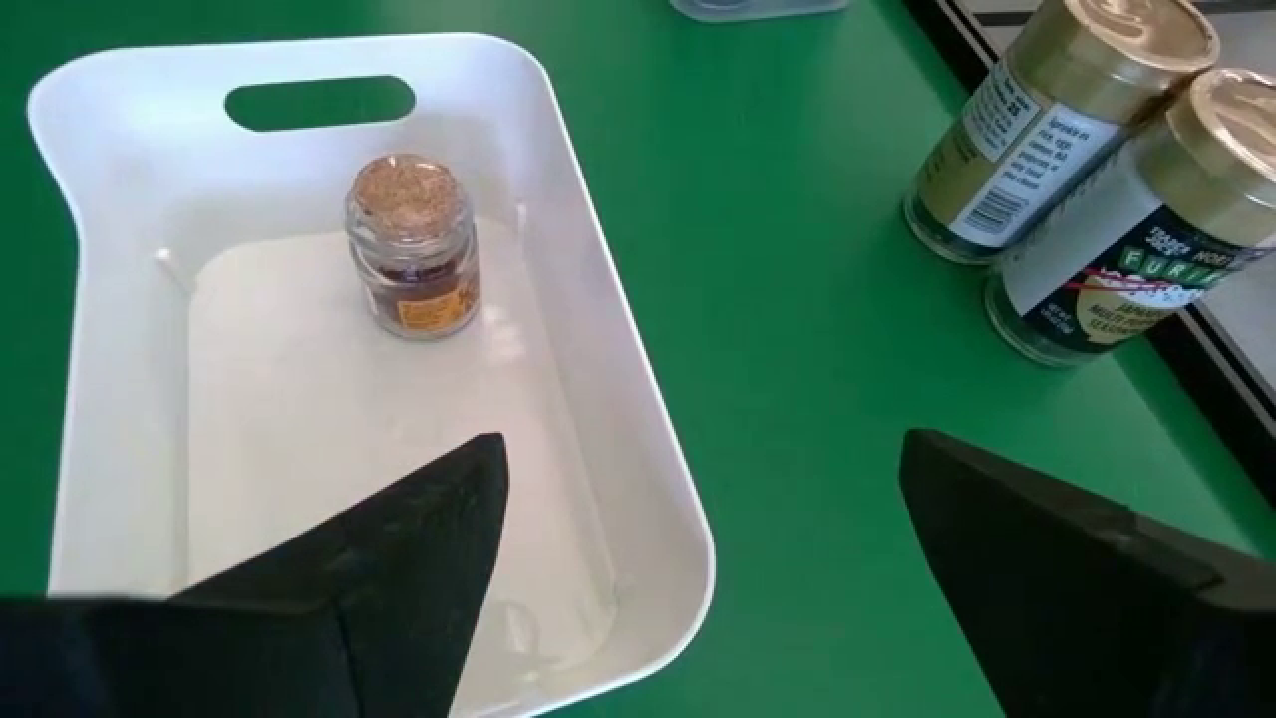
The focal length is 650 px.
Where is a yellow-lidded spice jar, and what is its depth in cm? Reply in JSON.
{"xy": [1105, 56], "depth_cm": 21.6}
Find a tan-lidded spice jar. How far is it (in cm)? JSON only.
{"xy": [409, 212], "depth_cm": 19.6}
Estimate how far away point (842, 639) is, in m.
0.21
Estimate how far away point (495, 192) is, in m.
0.25
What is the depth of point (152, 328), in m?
0.20
